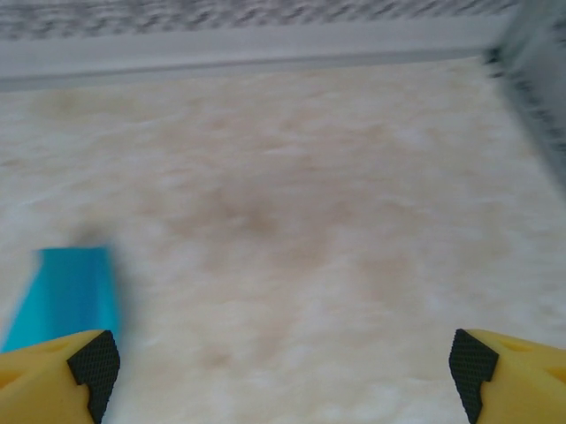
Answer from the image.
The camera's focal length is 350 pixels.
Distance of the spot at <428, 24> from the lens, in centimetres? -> Close to 47.7 centimetres.
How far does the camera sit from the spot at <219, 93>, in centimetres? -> Looks like 43.7 centimetres.
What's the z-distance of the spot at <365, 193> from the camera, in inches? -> Looks like 14.8 inches.
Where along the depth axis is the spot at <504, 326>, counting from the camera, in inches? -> Around 12.4 inches.
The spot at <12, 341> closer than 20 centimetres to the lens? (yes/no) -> No
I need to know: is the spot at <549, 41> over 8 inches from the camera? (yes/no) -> Yes
